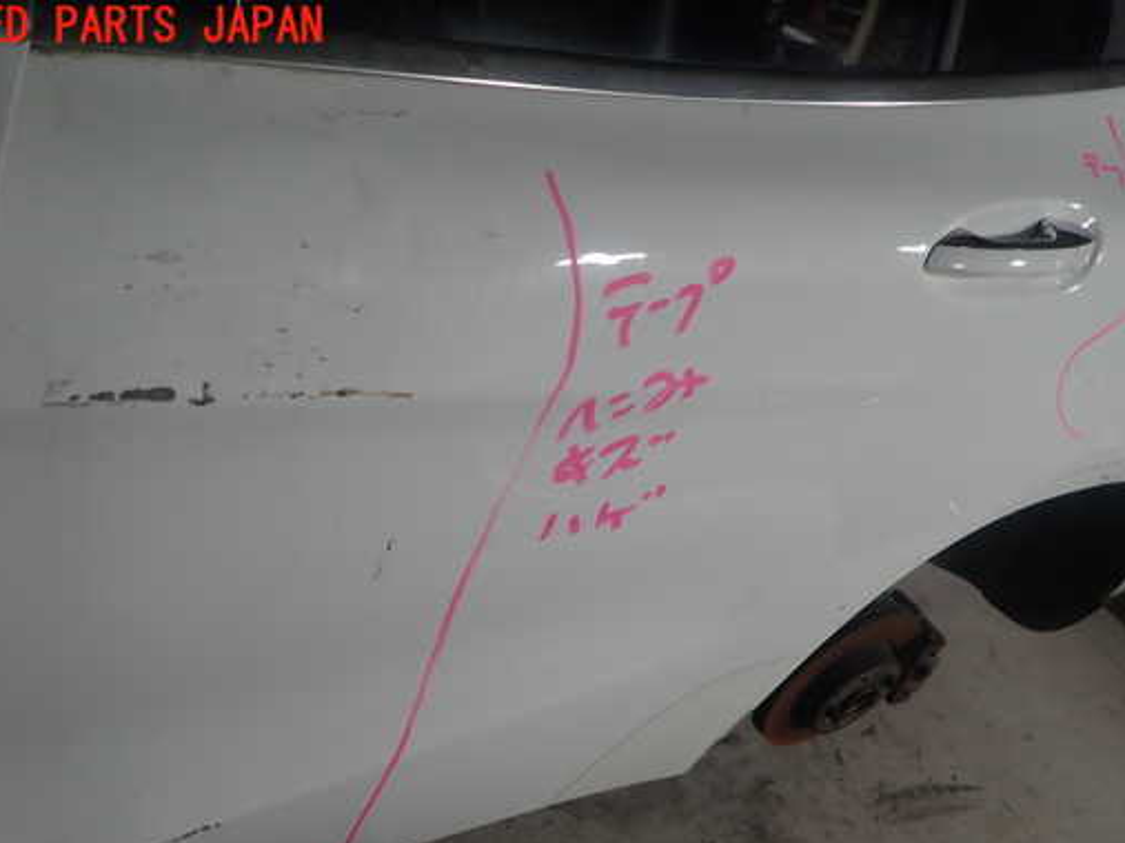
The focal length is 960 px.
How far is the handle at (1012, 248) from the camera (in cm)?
73.5
